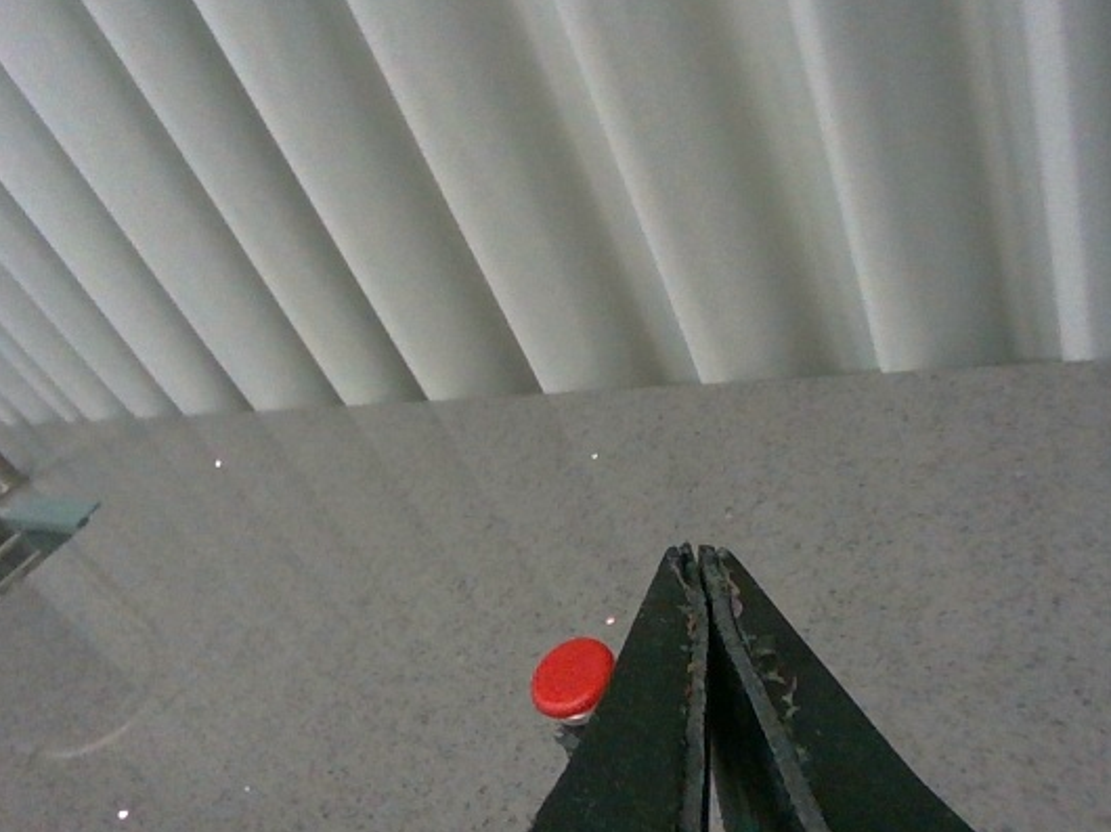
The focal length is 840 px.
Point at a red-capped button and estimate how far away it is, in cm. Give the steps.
Position in the image: (573, 677)
Edges: (552, 717), (591, 638)
Span in pixels = √((591 - 552)² + (717 - 638)²) = 88 px
True span ≈ 3.6 cm
Depth = focal length · true span / span in pixels = 840 · 3.6 / 88 = 34.4 cm
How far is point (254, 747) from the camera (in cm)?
49.5
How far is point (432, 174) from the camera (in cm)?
66.5
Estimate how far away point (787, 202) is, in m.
0.577
